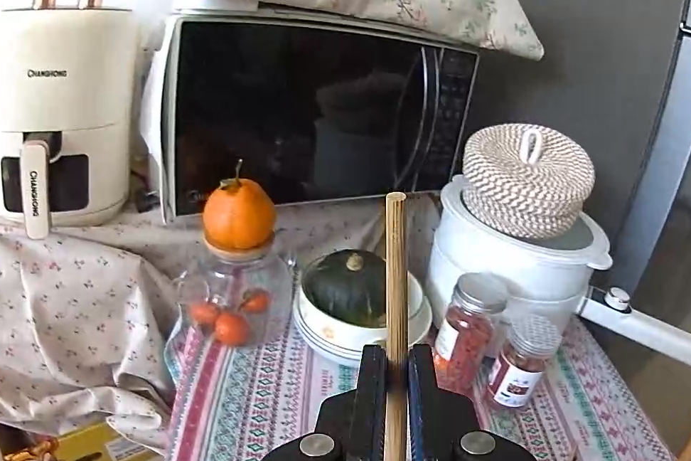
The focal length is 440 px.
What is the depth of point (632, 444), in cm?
45.8
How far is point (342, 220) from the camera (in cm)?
69.3
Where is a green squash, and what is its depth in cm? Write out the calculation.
Location: (345, 284)
Edges: (343, 250), (343, 321)
Apparent size = 321 - 250 = 71 px
Actual size: about 8.6 cm
Depth = focal length * actual size / apparent size = 440 * 8.6 / 71 = 53.3 cm
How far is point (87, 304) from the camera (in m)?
0.453
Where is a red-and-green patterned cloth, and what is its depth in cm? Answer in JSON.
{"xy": [247, 400], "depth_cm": 42.9}
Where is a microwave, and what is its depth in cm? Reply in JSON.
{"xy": [325, 105], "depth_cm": 54.6}
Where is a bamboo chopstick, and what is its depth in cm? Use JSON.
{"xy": [397, 243], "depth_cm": 15.1}
